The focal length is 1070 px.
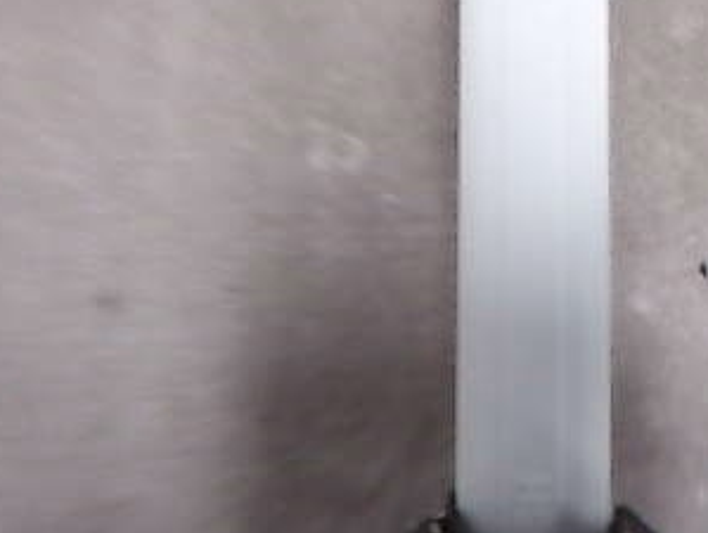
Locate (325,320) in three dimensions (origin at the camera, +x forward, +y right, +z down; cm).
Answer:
(26.8, -0.7, 1.3)

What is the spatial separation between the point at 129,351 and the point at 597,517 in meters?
0.168

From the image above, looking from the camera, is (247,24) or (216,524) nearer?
(216,524)

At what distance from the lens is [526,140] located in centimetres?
11.6

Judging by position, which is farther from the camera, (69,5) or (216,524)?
(69,5)

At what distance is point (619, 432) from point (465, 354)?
148mm

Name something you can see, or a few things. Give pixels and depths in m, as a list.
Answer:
- cup brush (531,185): 0.115 m

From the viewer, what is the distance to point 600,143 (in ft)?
0.382

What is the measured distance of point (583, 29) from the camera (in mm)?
116

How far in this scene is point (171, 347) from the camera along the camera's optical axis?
0.869 feet

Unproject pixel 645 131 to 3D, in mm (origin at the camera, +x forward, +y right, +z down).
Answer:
(296, 81, -38)

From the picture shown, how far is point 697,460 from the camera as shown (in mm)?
250

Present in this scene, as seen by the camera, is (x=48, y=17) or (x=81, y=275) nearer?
(x=81, y=275)

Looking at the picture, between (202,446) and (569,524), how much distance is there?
151 mm

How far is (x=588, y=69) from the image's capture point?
116mm

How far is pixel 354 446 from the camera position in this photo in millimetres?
252

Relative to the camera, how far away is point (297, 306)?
10.61 inches

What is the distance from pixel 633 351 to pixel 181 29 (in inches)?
5.93
